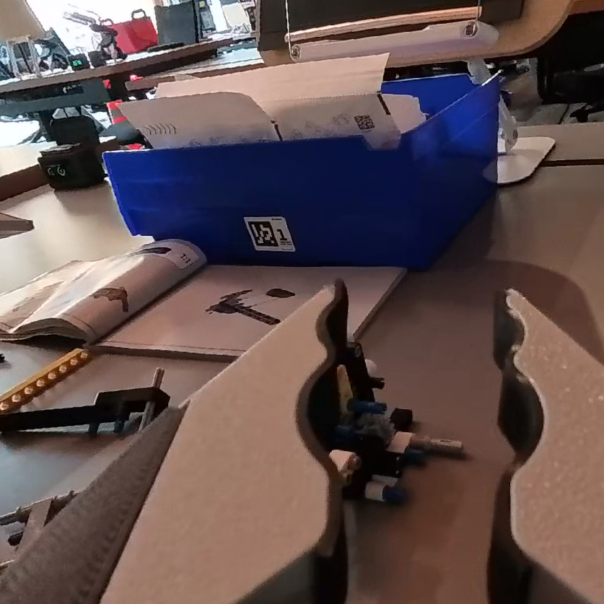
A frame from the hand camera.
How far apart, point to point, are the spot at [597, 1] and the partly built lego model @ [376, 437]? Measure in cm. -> 170.5
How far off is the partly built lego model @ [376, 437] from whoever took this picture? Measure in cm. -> 23.5
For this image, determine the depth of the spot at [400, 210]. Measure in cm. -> 40.1
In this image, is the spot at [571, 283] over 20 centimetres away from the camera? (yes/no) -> Yes.
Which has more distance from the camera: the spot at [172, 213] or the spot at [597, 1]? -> spot at [597, 1]
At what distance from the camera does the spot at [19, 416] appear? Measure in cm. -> 36.4
